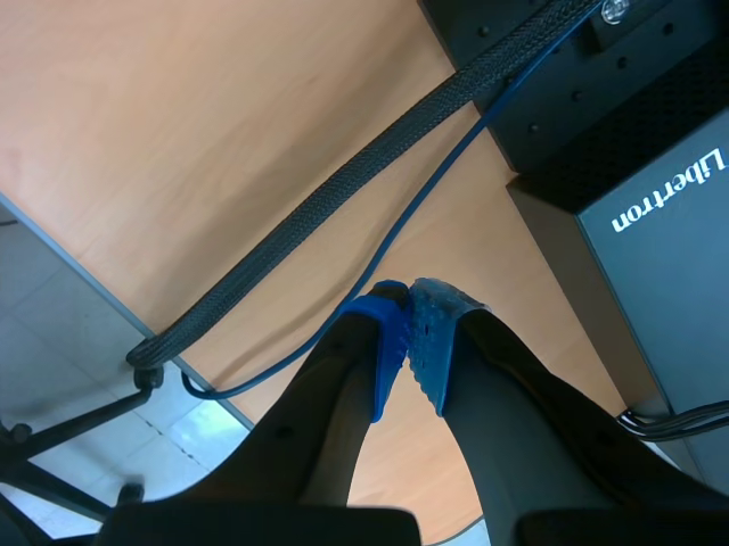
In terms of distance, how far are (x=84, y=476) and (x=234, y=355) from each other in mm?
1104

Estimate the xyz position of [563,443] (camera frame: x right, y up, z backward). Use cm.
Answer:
(2.9, -2.4, -6.7)

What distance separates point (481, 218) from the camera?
277 mm

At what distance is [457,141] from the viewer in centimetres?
25.7

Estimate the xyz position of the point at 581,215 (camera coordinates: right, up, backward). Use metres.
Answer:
(0.097, 0.030, -0.204)

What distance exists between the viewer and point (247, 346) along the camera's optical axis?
11.29 inches

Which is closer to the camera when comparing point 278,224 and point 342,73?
point 342,73

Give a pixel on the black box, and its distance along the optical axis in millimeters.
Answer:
(638,171), 201 millimeters

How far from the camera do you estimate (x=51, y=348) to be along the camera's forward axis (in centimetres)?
97.7

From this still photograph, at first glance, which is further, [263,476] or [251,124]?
[251,124]

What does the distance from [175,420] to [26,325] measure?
38.1cm

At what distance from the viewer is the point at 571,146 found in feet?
0.829

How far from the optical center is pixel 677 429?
258 millimetres

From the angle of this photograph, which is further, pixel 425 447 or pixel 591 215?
pixel 425 447

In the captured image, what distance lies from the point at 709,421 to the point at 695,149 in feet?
0.490

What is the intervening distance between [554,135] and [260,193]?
0.563 ft

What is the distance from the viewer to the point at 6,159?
23.0 cm

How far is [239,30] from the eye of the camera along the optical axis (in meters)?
0.224
